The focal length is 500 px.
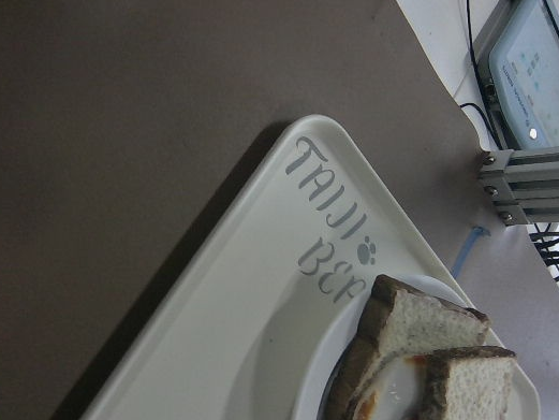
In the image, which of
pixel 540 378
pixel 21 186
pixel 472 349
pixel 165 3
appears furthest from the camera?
pixel 540 378

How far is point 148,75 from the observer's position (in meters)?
0.282

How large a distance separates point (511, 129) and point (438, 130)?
24.0cm

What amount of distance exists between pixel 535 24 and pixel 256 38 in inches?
21.31

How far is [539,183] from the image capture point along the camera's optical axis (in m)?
0.450

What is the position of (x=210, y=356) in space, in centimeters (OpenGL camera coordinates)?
(-3.9, -8.3, -28.4)

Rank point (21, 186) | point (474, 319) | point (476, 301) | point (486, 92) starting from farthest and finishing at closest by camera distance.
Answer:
point (486, 92)
point (476, 301)
point (474, 319)
point (21, 186)

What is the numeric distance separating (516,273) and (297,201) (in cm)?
25.9

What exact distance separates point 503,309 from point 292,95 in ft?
0.910

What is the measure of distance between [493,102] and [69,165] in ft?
1.747

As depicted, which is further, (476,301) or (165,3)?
(476,301)

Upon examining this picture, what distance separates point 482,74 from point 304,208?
40.7 cm

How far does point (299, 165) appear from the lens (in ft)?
1.100

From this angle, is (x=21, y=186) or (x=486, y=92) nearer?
(x=21, y=186)

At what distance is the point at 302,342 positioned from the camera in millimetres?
321

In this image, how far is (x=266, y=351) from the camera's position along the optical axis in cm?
30.6

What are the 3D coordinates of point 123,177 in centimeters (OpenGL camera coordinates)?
(-8.5, 1.8, -26.8)

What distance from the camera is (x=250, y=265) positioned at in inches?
12.05

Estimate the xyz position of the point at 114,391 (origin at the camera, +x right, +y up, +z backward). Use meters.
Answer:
(-0.083, -0.092, -0.251)

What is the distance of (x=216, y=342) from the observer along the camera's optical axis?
0.287 meters

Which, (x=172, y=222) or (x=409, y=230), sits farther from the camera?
(x=409, y=230)

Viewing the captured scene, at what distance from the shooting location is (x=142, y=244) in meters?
0.270

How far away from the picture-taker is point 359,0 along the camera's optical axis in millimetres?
387
